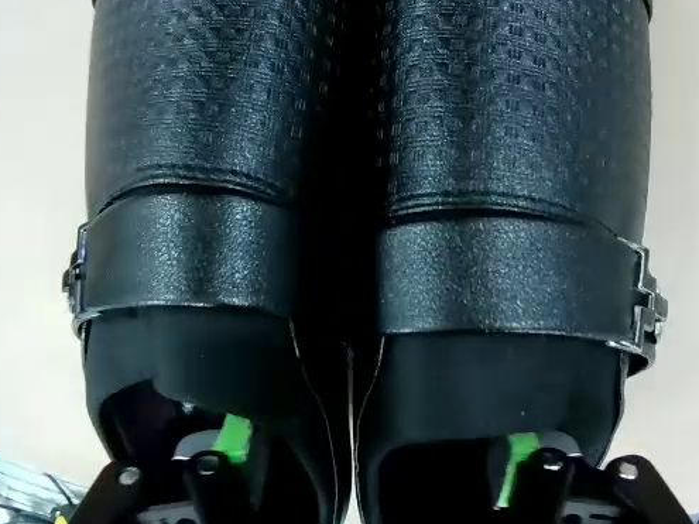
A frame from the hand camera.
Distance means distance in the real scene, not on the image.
For the log: distance between the point at (513, 103) and the point at (211, 64)?
=> 6 cm
Camera-to-point at (393, 43) range?
=> 11 cm
what depth is the point at (513, 103) at
=> 10 cm
Estimate the camera's range to the point at (50, 321).
=> 22 cm
